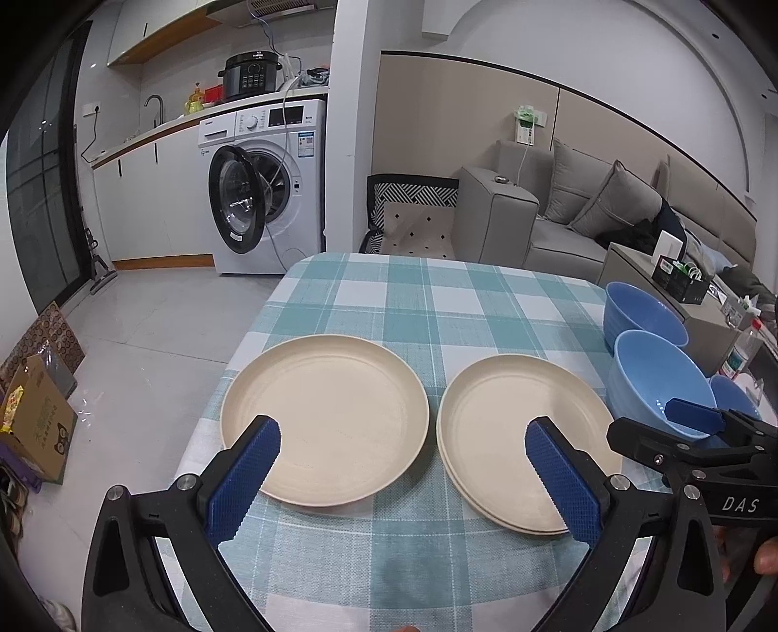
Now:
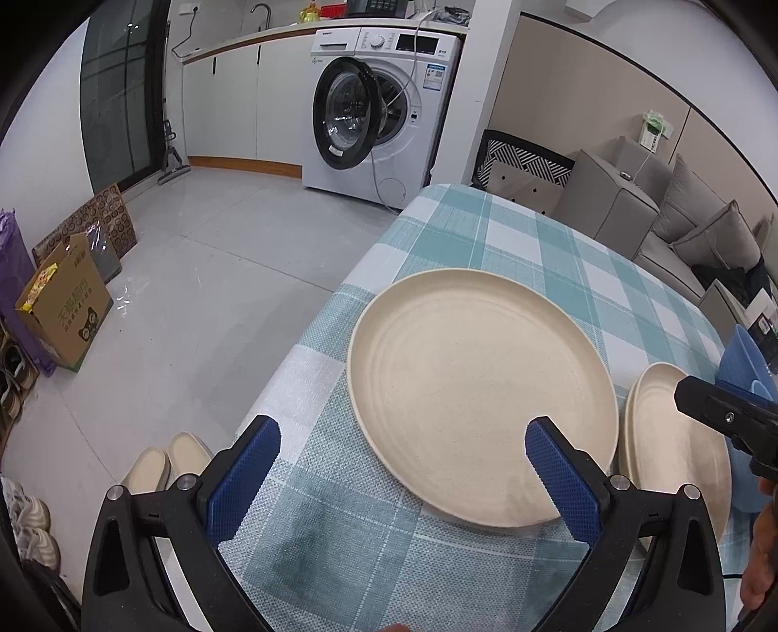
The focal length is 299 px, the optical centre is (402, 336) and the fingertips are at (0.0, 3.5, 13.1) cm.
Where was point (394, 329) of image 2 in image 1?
[254, 394]
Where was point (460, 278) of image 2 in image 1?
[298, 346]
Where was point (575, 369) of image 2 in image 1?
[396, 388]
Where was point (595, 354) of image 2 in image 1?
[411, 372]
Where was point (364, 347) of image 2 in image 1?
[234, 412]
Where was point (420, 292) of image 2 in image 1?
[269, 364]
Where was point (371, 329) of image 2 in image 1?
[237, 399]
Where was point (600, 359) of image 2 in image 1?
[413, 374]
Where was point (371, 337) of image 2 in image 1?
[238, 404]
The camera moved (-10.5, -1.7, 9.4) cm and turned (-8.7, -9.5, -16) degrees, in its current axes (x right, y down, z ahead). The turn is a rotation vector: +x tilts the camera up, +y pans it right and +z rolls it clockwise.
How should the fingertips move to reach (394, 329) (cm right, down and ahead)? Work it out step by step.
Match in image 1: (254, 394)
Lens distortion: too large to triangulate
Depth ≈ 21.2 cm
Right of the camera = (x - centre x) × depth / focal length = (394 - 402) × 21.2 / 299 = -0.6 cm
Down from the camera = (y - centre y) × depth / focal length = (329 - 336) × 21.2 / 299 = -0.5 cm
Offset = (right, down, depth) - fingertips = (-0.6, -0.5, 21.2) - (0.0, 3.5, 13.1) = (-0.6, -4.0, 8.1) cm
Is that point where the fingertips would close? no
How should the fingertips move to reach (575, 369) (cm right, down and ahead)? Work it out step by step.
Match in image 1: (396, 388)
Lens distortion: too large to triangulate
Depth ≈ 21.6 cm
Right of the camera ≈ 14.3 cm
Down from the camera ≈ 2.7 cm
Offset = (right, down, depth) - fingertips = (14.3, 2.7, 21.6) - (0.0, 3.5, 13.1) = (14.3, -0.8, 8.5) cm
Is that point where the fingertips would close? no
